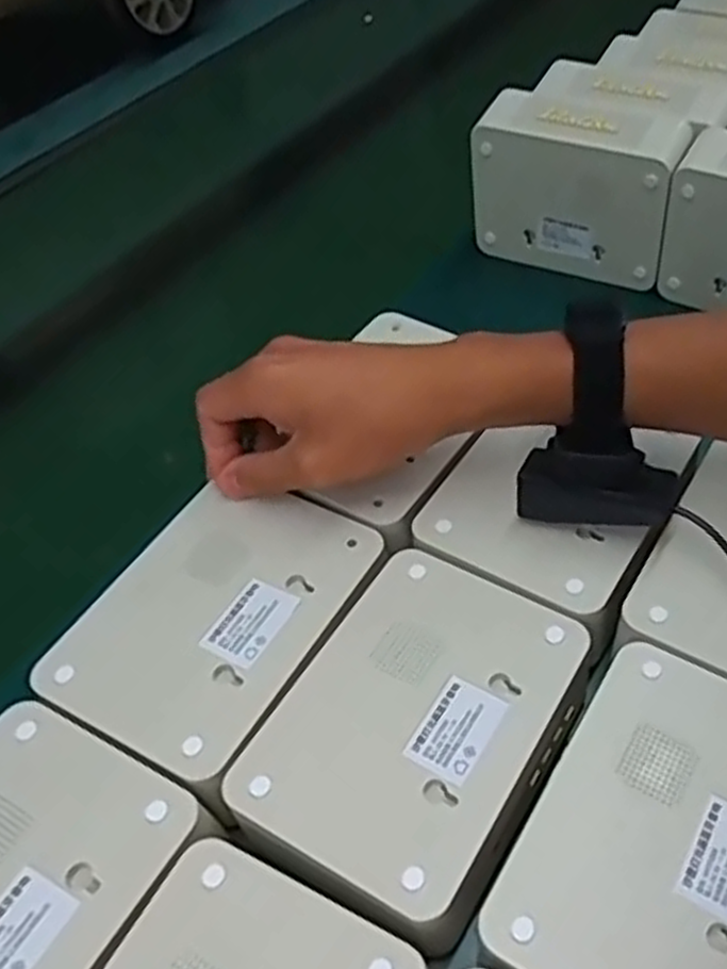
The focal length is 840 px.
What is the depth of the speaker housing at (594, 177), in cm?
59.9
